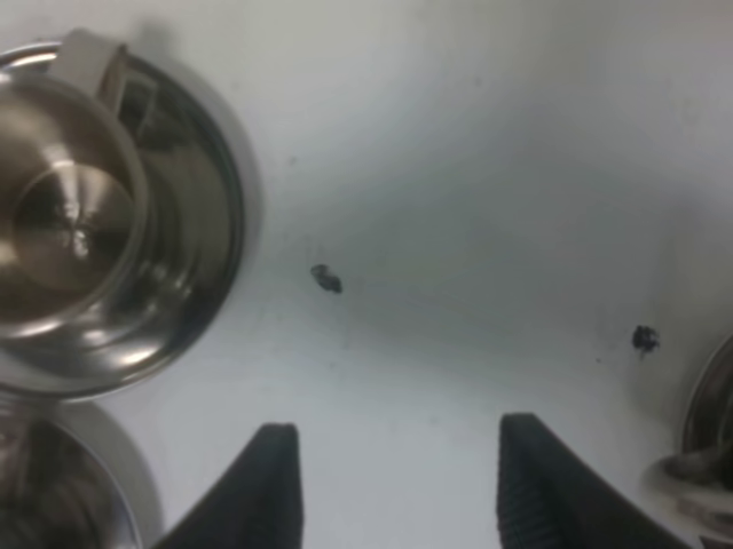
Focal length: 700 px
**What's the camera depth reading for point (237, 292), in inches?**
Roughly 7.6 inches

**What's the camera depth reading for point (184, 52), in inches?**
Roughly 7.8 inches

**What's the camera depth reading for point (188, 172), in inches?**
Roughly 7.4 inches

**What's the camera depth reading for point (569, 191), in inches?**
Roughly 8.0 inches

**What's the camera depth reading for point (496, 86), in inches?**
Roughly 8.0 inches

